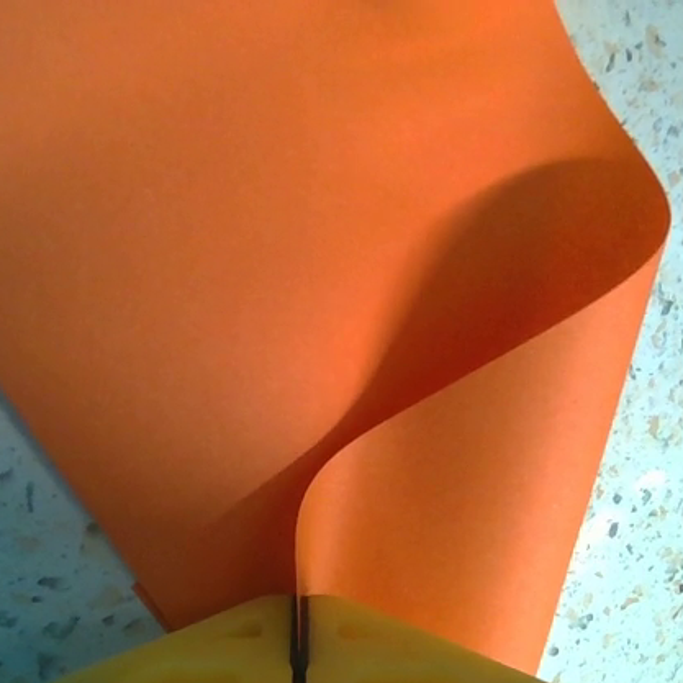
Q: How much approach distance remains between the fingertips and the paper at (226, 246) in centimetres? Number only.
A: 1.4
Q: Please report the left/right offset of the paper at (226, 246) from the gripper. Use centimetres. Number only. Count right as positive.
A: -1.0
